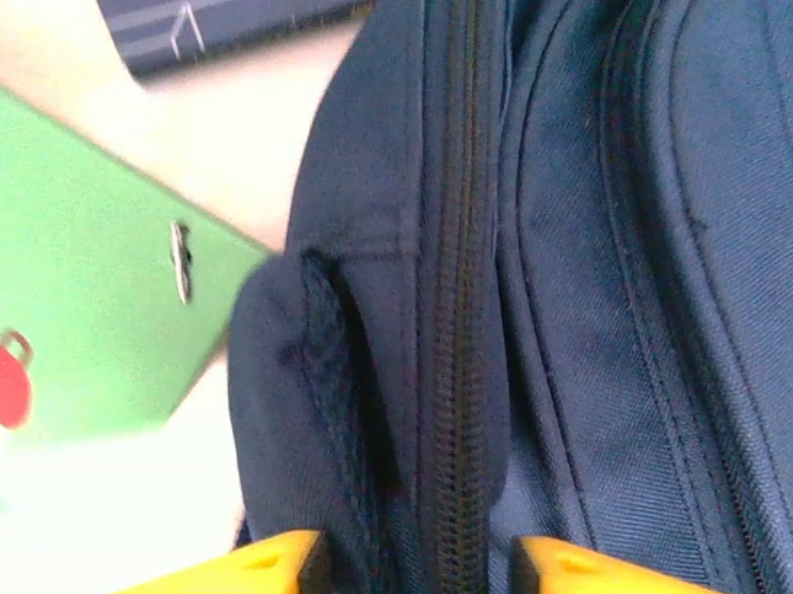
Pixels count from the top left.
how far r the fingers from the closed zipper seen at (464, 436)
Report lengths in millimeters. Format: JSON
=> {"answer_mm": 23}
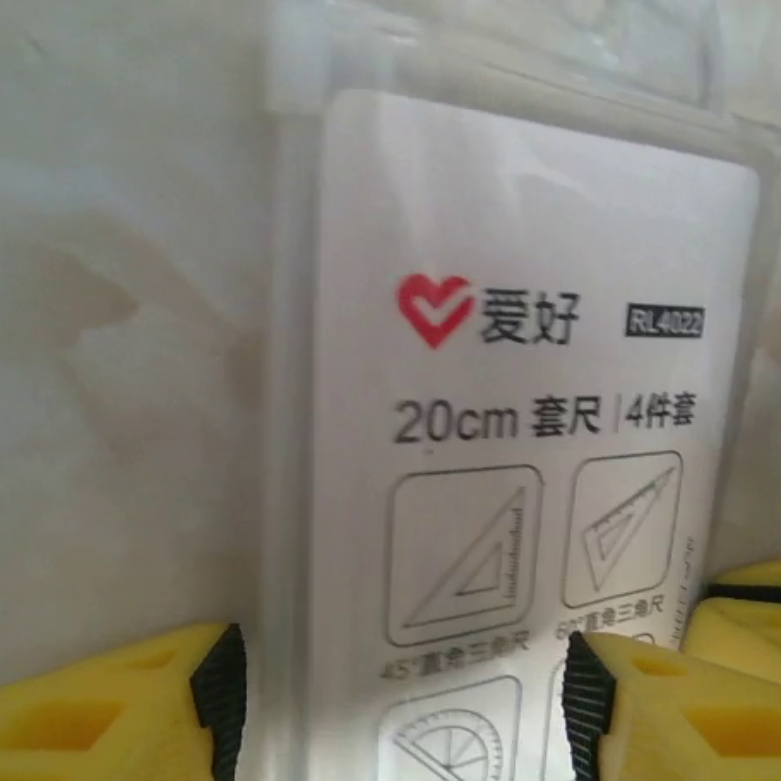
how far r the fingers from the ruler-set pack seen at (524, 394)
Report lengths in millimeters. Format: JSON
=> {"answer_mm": 42}
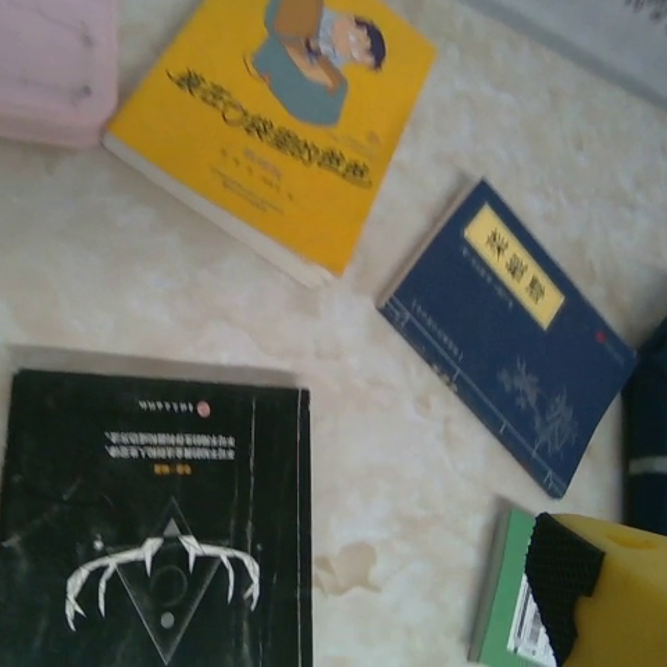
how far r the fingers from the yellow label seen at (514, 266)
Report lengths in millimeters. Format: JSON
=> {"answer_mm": 346}
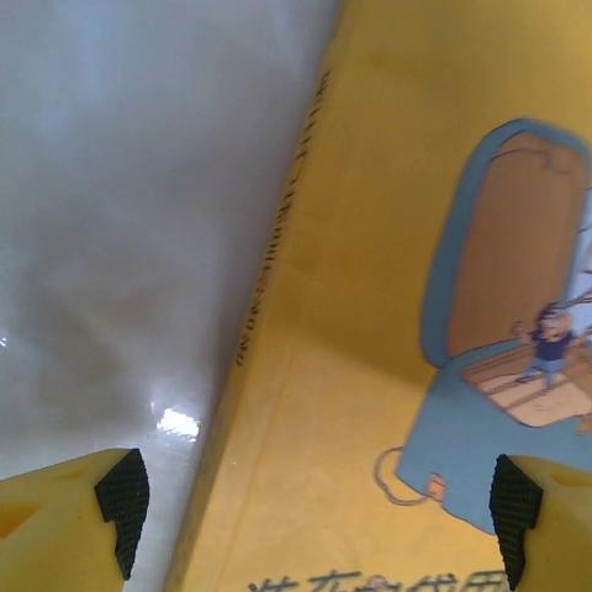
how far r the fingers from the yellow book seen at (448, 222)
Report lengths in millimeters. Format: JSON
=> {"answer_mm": 57}
